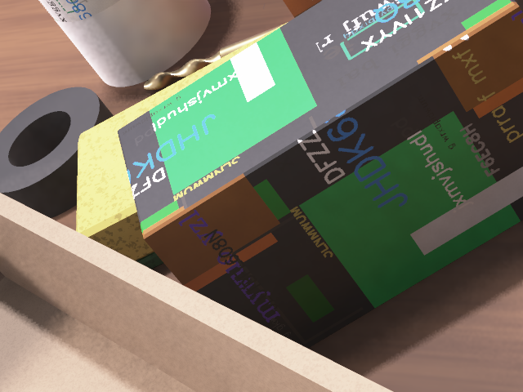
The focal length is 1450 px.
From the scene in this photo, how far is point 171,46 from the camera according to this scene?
24.78 inches

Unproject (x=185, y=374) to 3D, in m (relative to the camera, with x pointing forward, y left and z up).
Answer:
(0.461, 0.024, -0.057)

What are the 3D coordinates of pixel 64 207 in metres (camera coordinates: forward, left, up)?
(0.595, 0.081, -0.005)

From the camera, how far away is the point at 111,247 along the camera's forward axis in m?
0.53

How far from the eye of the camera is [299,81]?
0.44 metres

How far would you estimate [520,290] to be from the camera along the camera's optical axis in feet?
1.42

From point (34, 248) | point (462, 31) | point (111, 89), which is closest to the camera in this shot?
point (462, 31)

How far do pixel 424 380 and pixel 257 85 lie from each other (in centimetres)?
10.4

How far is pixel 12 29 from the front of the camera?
29.32 inches

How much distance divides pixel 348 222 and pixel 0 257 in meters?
0.17

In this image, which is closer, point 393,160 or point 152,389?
point 393,160

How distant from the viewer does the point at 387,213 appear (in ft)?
1.44

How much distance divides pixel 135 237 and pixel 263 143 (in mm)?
114

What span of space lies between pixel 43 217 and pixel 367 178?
103 mm

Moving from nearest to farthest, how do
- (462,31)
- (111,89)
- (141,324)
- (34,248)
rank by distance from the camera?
(462,31) < (141,324) < (34,248) < (111,89)

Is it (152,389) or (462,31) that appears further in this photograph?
(152,389)

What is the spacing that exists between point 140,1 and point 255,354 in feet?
0.94

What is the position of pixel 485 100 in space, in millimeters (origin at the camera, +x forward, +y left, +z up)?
(424, -66, 28)

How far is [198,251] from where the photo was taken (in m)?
0.43

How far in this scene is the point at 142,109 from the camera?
562 millimetres

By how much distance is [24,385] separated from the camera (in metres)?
0.52

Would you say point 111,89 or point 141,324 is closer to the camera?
point 141,324
